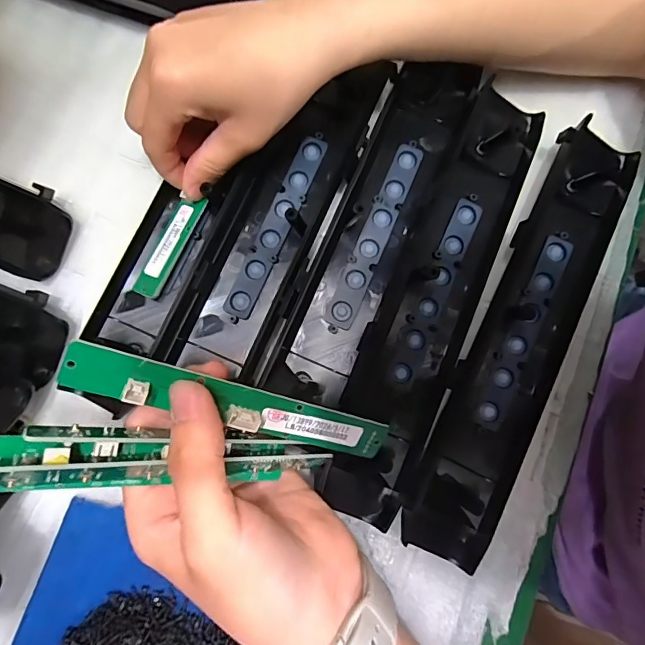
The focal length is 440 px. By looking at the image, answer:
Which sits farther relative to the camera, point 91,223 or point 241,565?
point 91,223

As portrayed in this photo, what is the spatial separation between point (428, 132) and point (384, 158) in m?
0.037

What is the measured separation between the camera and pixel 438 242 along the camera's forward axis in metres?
0.279

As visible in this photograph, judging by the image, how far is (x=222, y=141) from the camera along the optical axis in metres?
0.240

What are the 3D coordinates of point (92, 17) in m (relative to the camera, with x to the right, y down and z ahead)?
(-0.165, -0.218, 0.309)

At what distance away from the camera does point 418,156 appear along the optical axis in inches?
11.35

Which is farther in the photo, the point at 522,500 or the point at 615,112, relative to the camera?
the point at 615,112

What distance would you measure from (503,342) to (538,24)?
0.181m

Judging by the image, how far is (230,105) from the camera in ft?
0.716

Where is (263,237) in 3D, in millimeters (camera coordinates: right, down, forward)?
(-37, -54, 282)

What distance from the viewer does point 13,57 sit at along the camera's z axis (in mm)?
313

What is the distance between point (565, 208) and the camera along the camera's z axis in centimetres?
28.3

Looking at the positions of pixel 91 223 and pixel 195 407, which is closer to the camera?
pixel 195 407

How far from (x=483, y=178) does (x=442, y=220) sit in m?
0.041

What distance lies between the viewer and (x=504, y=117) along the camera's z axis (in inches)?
11.27

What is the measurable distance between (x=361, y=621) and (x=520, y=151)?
280 millimetres

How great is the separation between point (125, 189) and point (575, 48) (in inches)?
11.48

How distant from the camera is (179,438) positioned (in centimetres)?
16.3

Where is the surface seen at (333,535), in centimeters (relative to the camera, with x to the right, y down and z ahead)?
(0.5, 9.1, 19.5)

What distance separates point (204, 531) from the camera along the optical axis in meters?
0.154

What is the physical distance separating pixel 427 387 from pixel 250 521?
137 mm

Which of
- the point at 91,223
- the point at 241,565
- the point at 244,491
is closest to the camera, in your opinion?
the point at 241,565

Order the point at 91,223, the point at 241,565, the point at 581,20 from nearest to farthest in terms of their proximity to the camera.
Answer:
the point at 241,565, the point at 581,20, the point at 91,223
